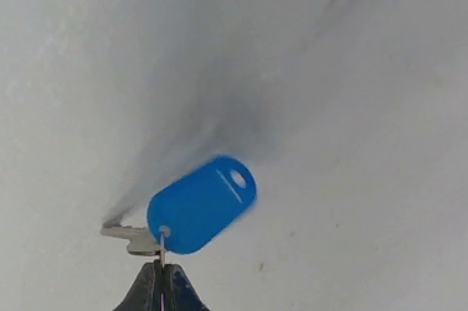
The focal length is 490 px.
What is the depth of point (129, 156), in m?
0.180
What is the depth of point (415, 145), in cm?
17.5
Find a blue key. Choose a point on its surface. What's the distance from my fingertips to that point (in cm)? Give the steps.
Where the fingertips would meet: at (163, 271), depth: about 14.9 cm
Blue key: at (201, 203), depth: about 15.1 cm
Ahead = object depth - fingertip depth = 15.1 - 14.9 = 0.2 cm
Right of the fingertips: about 1.2 cm
Down from the fingertips: about -2.1 cm
Straight-line distance = sqrt(ahead^2 + right^2 + down^2) = sqrt(0.2^2 + 1.2^2 + (-2.1)^2) = 2.4 cm
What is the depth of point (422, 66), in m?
0.159
